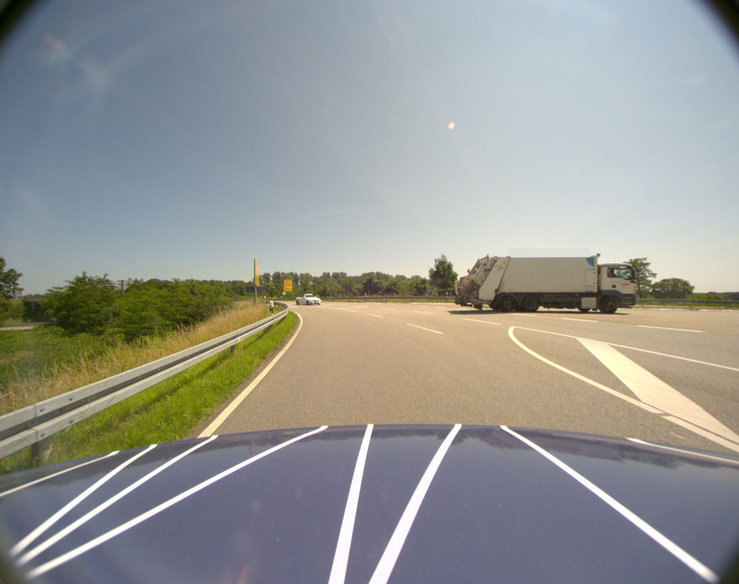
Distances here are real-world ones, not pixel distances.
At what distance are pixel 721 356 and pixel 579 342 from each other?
2.41 meters

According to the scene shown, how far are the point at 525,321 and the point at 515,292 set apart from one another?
3.95 m

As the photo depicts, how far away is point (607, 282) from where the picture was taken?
49.2 ft

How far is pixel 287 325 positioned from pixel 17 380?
759 centimetres

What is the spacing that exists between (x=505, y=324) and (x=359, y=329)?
651 centimetres

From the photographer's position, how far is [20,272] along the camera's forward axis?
33.8 meters

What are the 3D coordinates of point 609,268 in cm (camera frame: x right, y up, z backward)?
(1379, 152, -1500)

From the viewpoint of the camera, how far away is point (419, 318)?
15.2 m

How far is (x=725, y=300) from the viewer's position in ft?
91.3

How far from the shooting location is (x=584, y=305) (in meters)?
15.2

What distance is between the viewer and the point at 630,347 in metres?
6.52

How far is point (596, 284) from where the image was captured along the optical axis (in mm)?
15138

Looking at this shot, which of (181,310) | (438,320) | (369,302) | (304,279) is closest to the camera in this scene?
(438,320)

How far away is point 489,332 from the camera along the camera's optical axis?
9612mm

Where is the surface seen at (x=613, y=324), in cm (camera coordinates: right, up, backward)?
(947, -117, -1011)

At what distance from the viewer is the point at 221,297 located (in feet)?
71.9

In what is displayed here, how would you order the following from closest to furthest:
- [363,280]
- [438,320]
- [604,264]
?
[438,320] < [604,264] < [363,280]

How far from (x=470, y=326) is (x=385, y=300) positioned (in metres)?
23.4

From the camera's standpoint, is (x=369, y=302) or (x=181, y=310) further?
(x=369, y=302)

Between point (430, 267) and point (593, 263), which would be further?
point (430, 267)

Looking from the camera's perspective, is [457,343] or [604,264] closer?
[457,343]

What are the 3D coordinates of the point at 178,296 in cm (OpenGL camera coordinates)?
(-1365, -14, -1839)

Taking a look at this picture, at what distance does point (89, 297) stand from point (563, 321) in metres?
64.1
